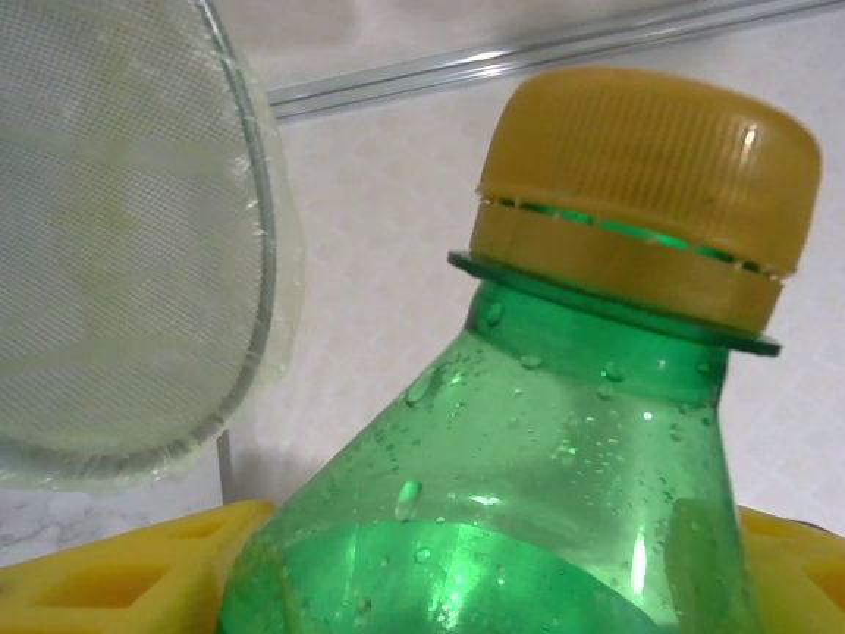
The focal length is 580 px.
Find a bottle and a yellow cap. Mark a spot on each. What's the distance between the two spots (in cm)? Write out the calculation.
Bottle: at (522, 539), depth ≈ 6.1 cm
Yellow cap: at (699, 165), depth ≈ 6.3 cm
Offset in the image plane ≈ 4.5 cm
Depth offset = 6.3 - 6.1 = 0.2 cm
Straight-line distance = √(offset in the image plane² + depth offset²) = √(4.5² + 0.2²) = 4.5 cm
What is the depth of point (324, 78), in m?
0.777
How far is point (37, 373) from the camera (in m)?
0.297
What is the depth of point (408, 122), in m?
0.792
